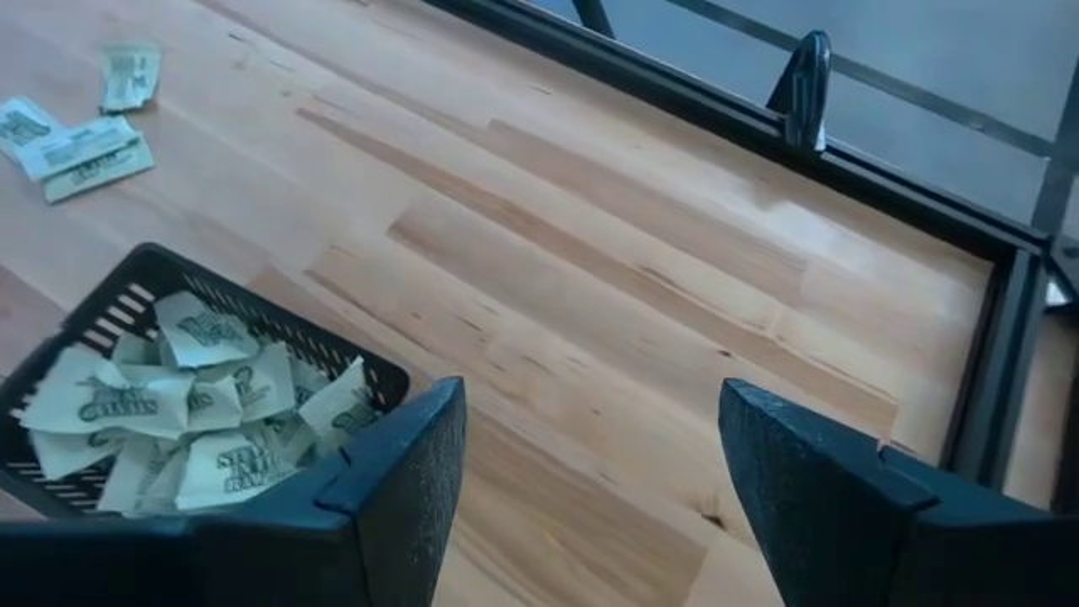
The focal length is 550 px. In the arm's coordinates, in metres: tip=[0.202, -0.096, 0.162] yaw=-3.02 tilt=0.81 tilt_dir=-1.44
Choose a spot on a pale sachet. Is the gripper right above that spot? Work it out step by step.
Pale sachet: at (208, 336)
Where the gripper would land: (575, 500)
Gap right in the image ≈ -0.171 m
Gap up in the image ≈ 0.064 m
Image right, in the arm's axes = (cos(yaw), sin(yaw)) = (cos(-3.02), sin(-3.02)) = (-0.993, -0.121)
Image up, in the arm's axes = (-sin(yaw), cos(yaw)) = (0.121, -0.993)
Move = gap right × image right + gap up × image up = -0.171 × (-0.993, -0.121) + 0.064 × (0.121, -0.993) = (0.178, -0.043) m
Target = tip + move = (0.202, -0.096) + (0.178, -0.043) = (0.380, -0.139) m
Length of the move = √(0.178² + (-0.043)²) = 0.183 m
Lined up (within 0.02 m)? 0.183 ≥ 0.02, so no
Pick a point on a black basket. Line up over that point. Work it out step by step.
Black basket: at (155, 272)
Where the gripper would land: (575, 500)
Gap right in the image ≈ -0.208 m
Gap up in the image ≈ 0.099 m
Image right, in the arm's axes = (cos(yaw), sin(yaw)) = (cos(-3.02), sin(-3.02)) = (-0.993, -0.121)
Image up, in the arm's axes = (-sin(yaw), cos(yaw)) = (0.121, -0.993)
Move = gap right × image right + gap up × image up = -0.208 × (-0.993, -0.121) + 0.099 × (0.121, -0.993) = (0.219, -0.073) m
Target = tip + move = (0.202, -0.096) + (0.219, -0.073) = (0.421, -0.169) m
Length of the move = √(0.219² + (-0.073)²) = 0.231 m
Already lined up (within 0.02 m)? 0.231 ≥ 0.02, so no
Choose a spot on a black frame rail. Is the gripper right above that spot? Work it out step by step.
Black frame rail: at (1024, 250)
Where the gripper would land: (575, 500)
Gap right in the image ≈ 0.267 m
Gap up in the image ≈ 0.141 m
Image right, in the arm's axes = (cos(yaw), sin(yaw)) = (cos(-3.02), sin(-3.02)) = (-0.993, -0.121)
Image up, in the arm's axes = (-sin(yaw), cos(yaw)) = (0.121, -0.993)
Move = gap right × image right + gap up × image up = 0.267 × (-0.993, -0.121) + 0.141 × (0.121, -0.993) = (-0.248, -0.172) m
Target = tip + move = (0.202, -0.096) + (-0.248, -0.172) = (-0.046, -0.268) m
Length of the move = √((-0.248)² + (-0.172)²) = 0.302 m
Lined up (within 0.02 m)? 0.302 ≥ 0.02, so no
